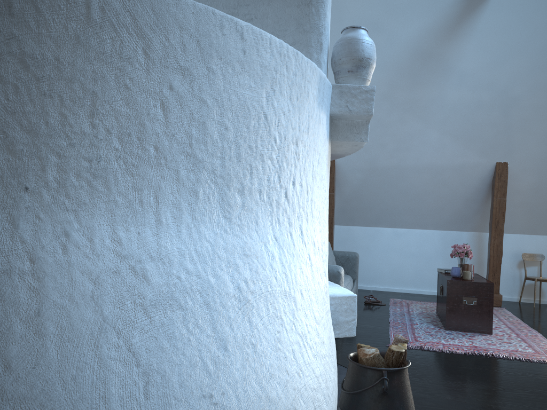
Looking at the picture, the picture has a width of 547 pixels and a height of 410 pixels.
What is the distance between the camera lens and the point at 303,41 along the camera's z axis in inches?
80.5

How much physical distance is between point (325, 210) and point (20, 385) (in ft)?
4.39

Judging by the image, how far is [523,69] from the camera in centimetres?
531

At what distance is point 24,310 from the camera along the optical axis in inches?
37.9

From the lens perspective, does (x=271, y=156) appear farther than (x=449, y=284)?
No

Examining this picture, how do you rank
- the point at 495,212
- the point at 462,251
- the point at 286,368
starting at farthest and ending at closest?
the point at 495,212, the point at 462,251, the point at 286,368

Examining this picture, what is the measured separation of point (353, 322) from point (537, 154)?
15.7 ft

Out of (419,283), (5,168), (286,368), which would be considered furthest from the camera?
(419,283)

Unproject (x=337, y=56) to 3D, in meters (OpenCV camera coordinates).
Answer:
(0.28, -0.66, 2.10)

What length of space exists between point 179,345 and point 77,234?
0.34 metres

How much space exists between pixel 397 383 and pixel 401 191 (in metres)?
4.66

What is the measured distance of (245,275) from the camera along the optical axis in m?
1.32

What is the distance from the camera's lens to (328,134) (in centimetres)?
201

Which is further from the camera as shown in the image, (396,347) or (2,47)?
(396,347)

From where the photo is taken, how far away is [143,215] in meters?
1.19

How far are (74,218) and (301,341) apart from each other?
74 centimetres

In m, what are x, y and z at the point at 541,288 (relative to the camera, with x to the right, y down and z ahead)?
(3.69, 1.15, 6.53)

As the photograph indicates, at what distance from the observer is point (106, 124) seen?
1.16m

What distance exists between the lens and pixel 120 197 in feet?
3.83

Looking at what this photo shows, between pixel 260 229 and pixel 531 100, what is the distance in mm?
5226

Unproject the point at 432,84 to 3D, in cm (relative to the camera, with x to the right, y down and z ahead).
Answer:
(189, -144, 563)

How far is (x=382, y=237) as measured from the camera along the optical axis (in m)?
7.15

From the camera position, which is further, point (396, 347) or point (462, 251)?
point (462, 251)
